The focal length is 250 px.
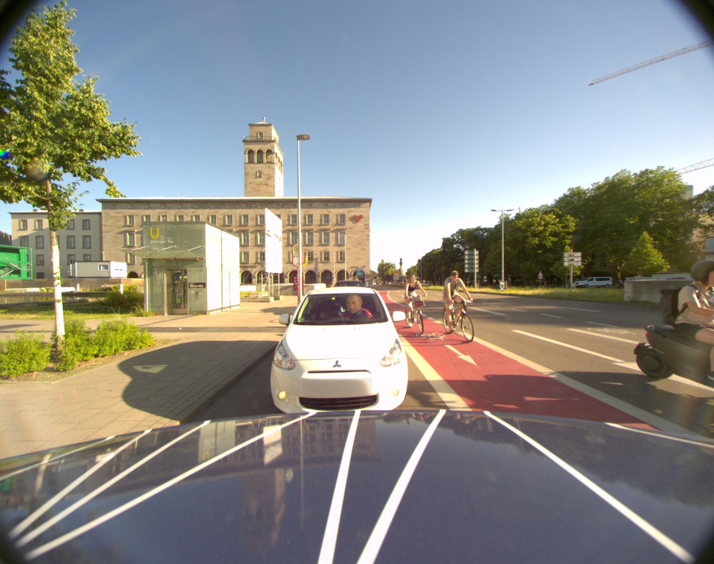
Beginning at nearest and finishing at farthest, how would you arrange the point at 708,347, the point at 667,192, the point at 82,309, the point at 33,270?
1. the point at 708,347
2. the point at 82,309
3. the point at 667,192
4. the point at 33,270

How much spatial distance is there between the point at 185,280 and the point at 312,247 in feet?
149

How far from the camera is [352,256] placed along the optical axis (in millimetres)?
56047

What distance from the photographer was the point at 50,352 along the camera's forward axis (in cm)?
483

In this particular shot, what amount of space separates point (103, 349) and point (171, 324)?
5.13m

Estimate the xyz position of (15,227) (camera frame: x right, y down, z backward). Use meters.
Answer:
(-79.34, -13.33, -57.91)

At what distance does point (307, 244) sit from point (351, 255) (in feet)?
32.8

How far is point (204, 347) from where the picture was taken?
246 inches

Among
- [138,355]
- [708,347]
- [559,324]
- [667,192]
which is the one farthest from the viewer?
[667,192]

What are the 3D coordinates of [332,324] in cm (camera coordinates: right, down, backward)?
(-47, 73, -460)

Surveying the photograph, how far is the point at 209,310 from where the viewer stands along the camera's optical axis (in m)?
11.6

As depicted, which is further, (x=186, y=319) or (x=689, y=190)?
(x=689, y=190)

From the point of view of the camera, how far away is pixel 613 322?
871 cm

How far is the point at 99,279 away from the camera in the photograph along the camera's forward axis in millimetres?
42780

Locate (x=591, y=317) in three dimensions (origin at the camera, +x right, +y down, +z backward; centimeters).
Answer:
(916, 127, -983)

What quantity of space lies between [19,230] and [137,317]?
277 ft

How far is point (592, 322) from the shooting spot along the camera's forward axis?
877 cm

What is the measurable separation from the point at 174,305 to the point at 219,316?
2.34 m

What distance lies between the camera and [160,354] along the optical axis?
5.75m

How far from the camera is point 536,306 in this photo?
541 inches

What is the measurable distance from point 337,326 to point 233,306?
11.4 m

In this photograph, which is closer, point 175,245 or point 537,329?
point 537,329

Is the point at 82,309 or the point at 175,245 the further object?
the point at 82,309
